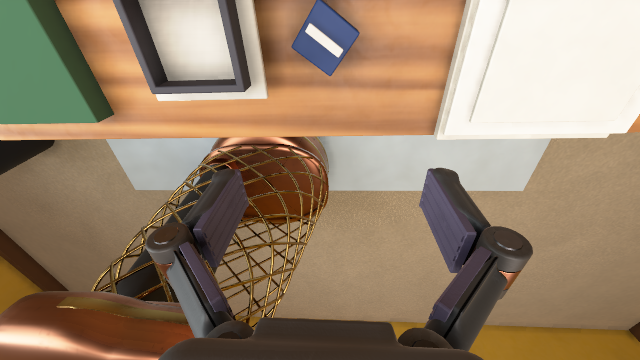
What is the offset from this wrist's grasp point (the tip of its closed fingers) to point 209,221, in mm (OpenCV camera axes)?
(-52, 13, -33)

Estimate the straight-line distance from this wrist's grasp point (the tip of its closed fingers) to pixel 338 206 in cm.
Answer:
134.1

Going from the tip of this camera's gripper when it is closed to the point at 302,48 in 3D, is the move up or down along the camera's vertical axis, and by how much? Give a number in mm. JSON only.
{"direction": "up", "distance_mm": 147}

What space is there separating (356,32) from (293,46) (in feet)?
0.225

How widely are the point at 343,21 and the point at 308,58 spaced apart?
0.167ft

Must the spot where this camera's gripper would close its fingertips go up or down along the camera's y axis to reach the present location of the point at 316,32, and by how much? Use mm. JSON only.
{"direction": "up", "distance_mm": 157}

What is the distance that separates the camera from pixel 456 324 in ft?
0.228

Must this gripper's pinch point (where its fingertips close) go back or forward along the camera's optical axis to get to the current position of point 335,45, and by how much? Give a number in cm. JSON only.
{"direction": "forward", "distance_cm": 13.1}

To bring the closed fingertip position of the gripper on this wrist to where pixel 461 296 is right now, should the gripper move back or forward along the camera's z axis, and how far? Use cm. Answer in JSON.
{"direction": "back", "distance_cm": 6.5}

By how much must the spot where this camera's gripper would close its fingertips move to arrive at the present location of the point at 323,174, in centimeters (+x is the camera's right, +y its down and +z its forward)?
(0.8, -2.7, 92.9)

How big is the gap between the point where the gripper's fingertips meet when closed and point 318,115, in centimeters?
23.4

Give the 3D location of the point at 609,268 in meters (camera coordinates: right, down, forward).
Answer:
(1.907, 0.583, 1.650)

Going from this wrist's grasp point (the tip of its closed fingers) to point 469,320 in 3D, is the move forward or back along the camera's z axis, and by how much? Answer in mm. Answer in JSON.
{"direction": "back", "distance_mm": 65}

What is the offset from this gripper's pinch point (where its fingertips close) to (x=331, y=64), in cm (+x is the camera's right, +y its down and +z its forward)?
(0.7, -13.3, 14.5)

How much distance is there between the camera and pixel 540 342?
203.3 centimetres

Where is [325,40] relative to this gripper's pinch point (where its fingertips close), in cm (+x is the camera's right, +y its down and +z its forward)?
(-0.1, -15.1, 12.8)

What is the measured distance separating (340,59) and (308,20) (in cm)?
5.0

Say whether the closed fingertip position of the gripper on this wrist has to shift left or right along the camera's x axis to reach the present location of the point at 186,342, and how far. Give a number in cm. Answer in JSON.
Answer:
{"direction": "left", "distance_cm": 3.5}

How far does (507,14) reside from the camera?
0.248 m

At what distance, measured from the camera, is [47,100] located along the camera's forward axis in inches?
12.76
